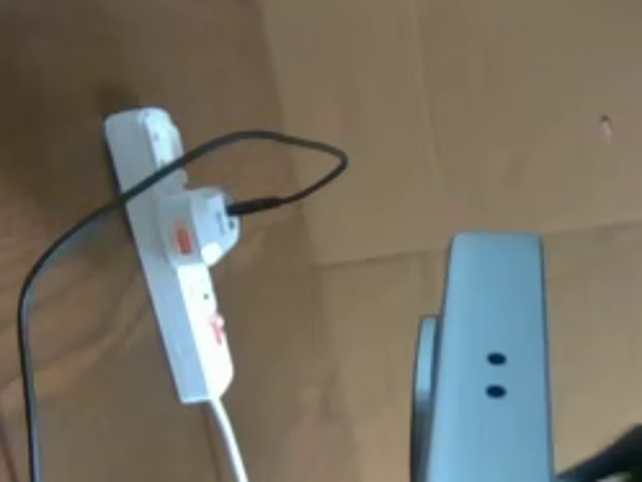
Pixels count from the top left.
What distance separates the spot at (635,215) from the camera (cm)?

about 90.9 cm

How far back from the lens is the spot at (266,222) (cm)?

about 88.5 cm

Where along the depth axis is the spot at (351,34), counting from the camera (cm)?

about 96.3 cm

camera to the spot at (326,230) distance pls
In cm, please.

about 102.2 cm

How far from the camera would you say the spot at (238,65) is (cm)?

about 88.1 cm

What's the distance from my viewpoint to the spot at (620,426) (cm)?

about 95.6 cm

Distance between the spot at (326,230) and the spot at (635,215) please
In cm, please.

about 36.2 cm

